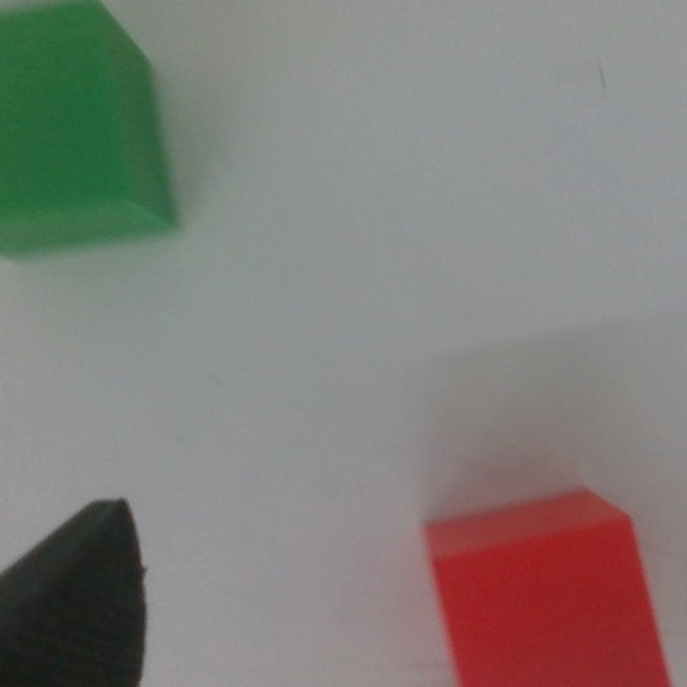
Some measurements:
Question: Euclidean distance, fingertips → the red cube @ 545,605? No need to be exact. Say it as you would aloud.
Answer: ten centimetres

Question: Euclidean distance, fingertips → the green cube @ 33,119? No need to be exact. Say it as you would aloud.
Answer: fifteen centimetres

